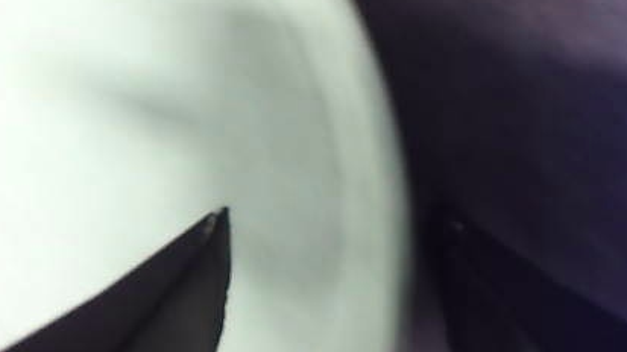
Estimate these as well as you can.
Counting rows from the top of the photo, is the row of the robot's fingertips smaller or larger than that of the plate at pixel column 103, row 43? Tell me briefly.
The row number is larger for the robot's fingertips.
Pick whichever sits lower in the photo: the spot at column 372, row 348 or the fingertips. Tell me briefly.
In the photo, the spot at column 372, row 348 appears lower than the fingertips.
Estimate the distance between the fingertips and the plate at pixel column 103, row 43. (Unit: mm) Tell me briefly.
It's 84 mm.
